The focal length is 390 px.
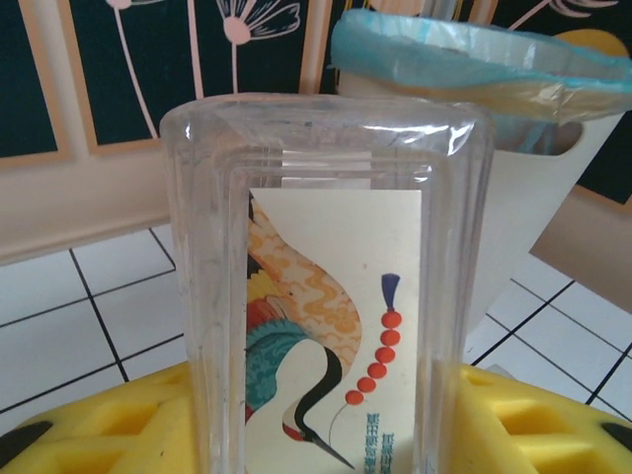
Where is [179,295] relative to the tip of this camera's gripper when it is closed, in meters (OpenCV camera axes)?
(-0.158, 0.032, 0.360)

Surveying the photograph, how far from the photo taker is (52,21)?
39.6 cm

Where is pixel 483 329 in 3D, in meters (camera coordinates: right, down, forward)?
(0.208, 0.111, 0.477)

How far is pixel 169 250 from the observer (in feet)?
1.693

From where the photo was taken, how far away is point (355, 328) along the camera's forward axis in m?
0.073

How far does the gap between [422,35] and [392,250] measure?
475mm

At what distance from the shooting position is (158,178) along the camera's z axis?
0.559 m

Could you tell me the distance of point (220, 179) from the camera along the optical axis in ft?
0.232

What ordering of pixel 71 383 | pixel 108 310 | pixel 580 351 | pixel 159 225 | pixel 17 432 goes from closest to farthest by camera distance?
pixel 17 432 → pixel 71 383 → pixel 108 310 → pixel 580 351 → pixel 159 225

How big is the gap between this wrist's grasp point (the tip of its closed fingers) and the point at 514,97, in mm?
243

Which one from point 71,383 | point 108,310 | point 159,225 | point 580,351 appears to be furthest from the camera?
point 159,225

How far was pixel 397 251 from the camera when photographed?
71mm

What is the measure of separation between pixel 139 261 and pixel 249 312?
1.532ft

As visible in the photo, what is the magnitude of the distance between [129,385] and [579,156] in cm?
34.4

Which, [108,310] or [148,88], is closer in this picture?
[108,310]

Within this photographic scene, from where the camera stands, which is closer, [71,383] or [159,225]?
[71,383]

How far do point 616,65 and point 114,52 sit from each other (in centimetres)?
51.4

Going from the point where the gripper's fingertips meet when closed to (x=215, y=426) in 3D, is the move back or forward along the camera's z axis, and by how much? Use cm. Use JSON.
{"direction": "back", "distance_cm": 1.9}

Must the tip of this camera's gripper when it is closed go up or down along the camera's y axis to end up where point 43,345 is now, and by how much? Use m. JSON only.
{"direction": "down", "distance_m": 0.069}

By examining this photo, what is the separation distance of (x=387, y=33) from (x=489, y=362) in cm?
38.8

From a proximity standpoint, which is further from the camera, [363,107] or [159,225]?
[159,225]

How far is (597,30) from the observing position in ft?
1.783

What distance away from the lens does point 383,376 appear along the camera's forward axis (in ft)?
0.242

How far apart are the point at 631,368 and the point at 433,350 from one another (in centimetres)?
53.9

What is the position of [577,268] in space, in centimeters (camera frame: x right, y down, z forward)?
(43.5, 4.8, 63.9)

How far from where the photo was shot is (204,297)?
7.4 cm

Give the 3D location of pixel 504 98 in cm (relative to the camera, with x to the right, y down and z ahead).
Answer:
(12.5, -9.3, 25.6)
